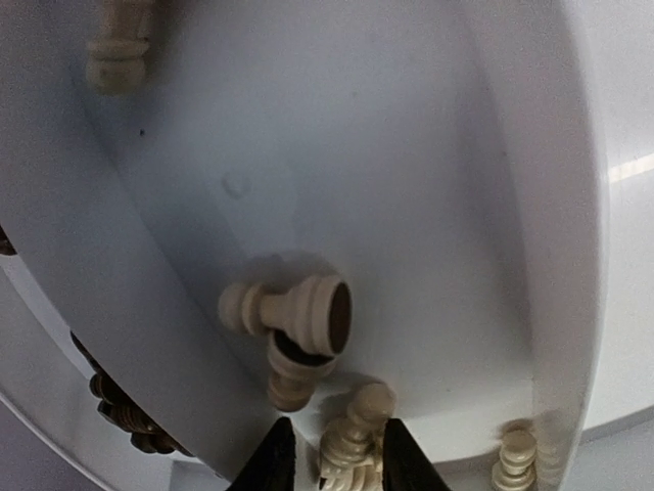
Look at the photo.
In this picture, how far from the camera is point [266, 444] in inches?

3 in.

what is distance of point [299, 449] to the camera
Measure in inches.

4 in.

Point [480, 12] or the divider wall near [123, 307]: which one is farther away from the camera?

The divider wall near [123, 307].

Looking at this photo, what's the depth of point [182, 359] in inches?

3 in.

Next, the distance between point [549, 356] and point [168, 384]. Measure in inches.

3 in.

